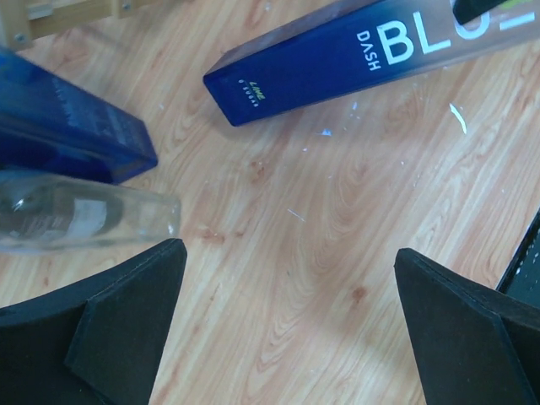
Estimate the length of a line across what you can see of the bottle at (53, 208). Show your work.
True size ≈ 5.0 cm
Endpoints: (53, 175), (53, 251)
Size in the image = 251 - 175 = 76 px
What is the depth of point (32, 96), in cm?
25.4
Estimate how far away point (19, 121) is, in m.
0.246
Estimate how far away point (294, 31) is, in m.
0.290
